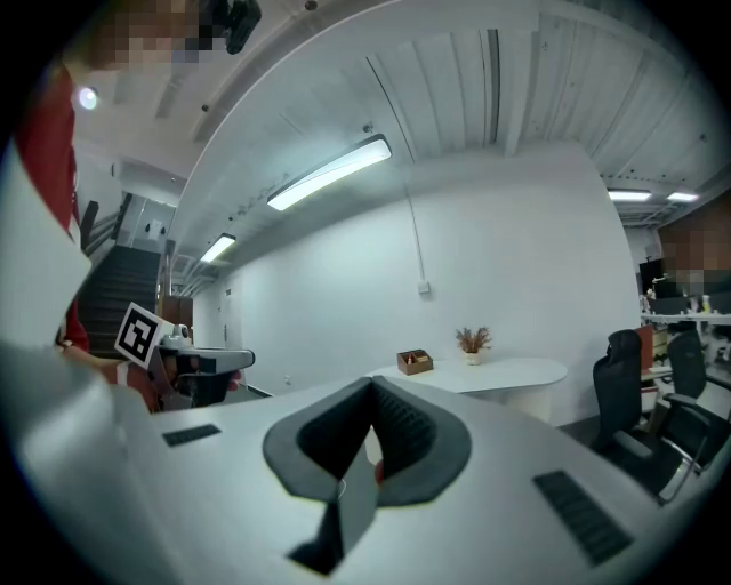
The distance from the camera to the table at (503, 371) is 2.5 ft.
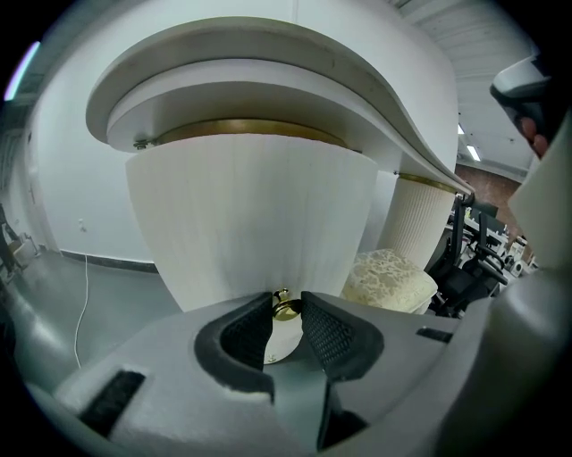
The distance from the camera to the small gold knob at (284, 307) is 0.3 ft.
